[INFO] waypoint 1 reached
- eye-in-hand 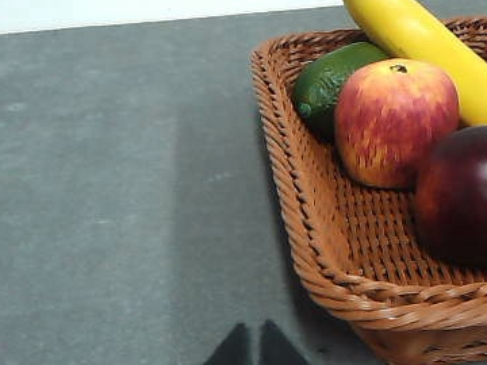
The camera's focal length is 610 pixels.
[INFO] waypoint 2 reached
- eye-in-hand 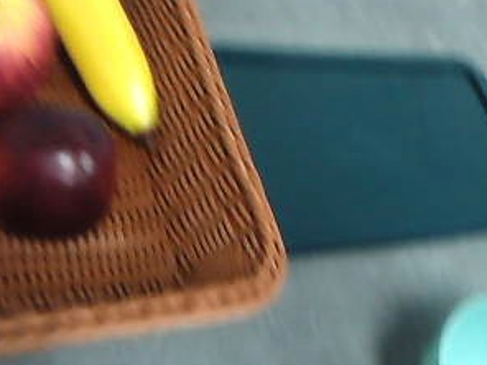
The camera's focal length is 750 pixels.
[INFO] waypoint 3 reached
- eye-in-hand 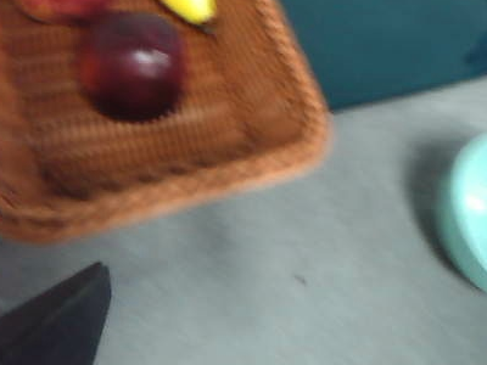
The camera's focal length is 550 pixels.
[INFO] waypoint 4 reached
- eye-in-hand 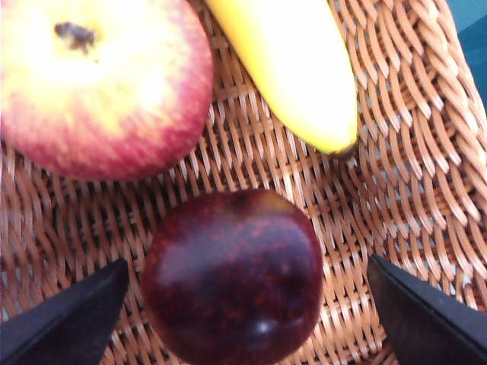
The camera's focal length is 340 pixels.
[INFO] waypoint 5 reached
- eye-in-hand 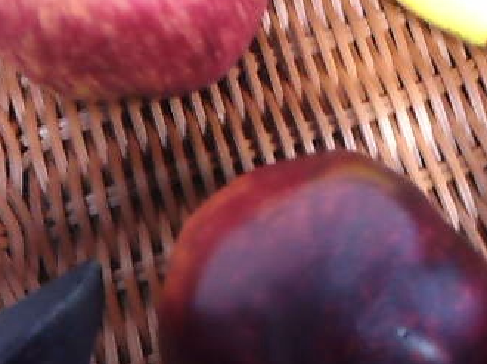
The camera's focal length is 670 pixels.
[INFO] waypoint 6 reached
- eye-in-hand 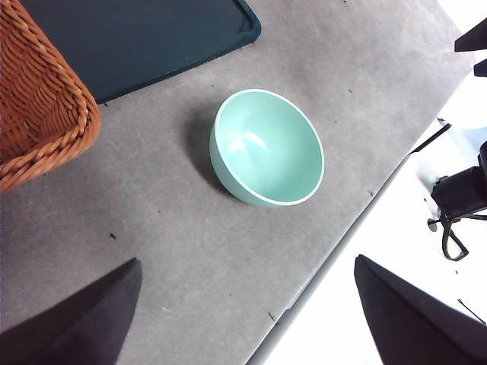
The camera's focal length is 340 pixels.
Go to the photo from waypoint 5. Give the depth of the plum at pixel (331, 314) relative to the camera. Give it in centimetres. 10.4cm
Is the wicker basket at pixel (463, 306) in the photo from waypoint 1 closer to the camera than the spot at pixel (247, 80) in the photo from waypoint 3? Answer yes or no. yes
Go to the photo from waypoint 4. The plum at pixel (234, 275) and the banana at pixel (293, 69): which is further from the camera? the banana
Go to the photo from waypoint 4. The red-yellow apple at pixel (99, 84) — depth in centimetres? 9.1cm
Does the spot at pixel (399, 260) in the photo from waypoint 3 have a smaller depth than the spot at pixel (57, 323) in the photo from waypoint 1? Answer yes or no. no
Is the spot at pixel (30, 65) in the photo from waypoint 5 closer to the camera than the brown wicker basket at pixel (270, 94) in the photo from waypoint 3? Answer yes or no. yes
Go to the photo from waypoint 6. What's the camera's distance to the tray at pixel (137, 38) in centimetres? 35.7cm
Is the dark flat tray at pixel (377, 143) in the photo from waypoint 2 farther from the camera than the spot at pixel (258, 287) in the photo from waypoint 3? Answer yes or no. yes
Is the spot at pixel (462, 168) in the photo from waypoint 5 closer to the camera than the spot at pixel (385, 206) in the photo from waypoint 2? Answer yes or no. yes
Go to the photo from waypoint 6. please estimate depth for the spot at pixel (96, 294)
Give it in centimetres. 9.4cm
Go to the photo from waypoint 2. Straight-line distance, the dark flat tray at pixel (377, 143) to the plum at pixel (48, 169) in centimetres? 26.1cm
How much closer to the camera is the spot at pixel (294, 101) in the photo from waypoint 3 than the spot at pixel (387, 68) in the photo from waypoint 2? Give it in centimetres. 23.9cm
